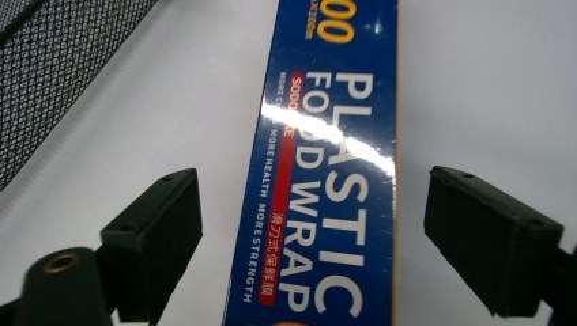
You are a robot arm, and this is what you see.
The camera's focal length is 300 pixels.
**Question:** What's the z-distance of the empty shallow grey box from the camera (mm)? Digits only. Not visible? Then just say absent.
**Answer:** absent

**Question:** What is the distance between the camera and pixel [365, 84] (mm)? Digits only.
**Answer:** 113

**Question:** Is the box or pixel [415, 299] the nearer one? Not visible? Then just say absent.
**Answer:** box

